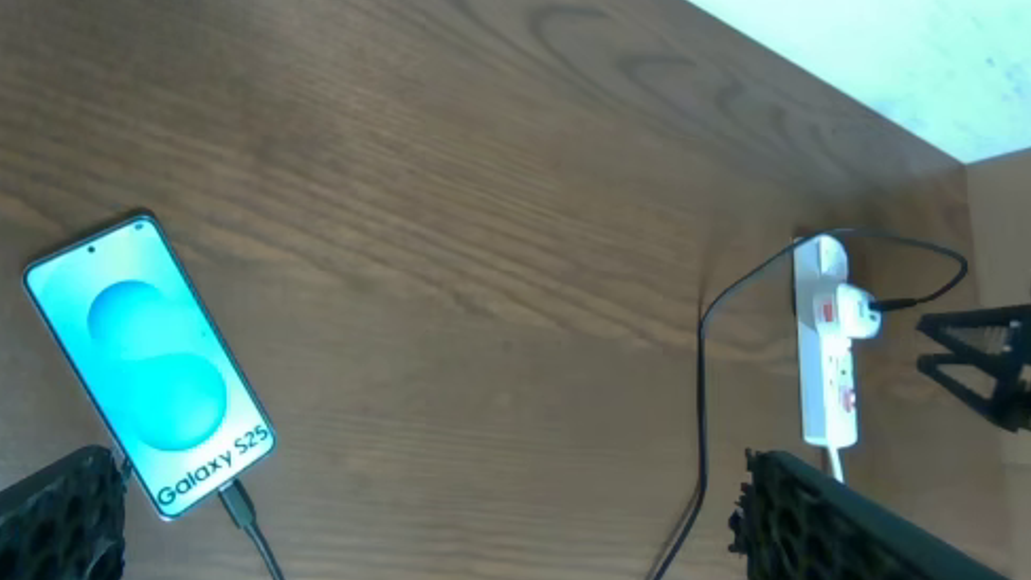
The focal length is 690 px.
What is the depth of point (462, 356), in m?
0.465
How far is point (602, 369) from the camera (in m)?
0.532
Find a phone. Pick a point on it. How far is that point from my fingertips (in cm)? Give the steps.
Where the fingertips would meet: at (424, 490), depth ~ 9.5 cm
Phone: at (109, 286), depth ~ 34.7 cm
Ahead = object depth - fingertip depth = 34.7 - 9.5 = 25.2 cm
Right of the fingertips ~ -16.2 cm
Down from the fingertips ~ -1.4 cm
Distance = sqrt(ahead**2 + right**2 + down**2) = sqrt(25.2**2 + (-16.2)**2 + (-1.4)**2) = 30.0 cm
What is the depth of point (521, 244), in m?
0.510
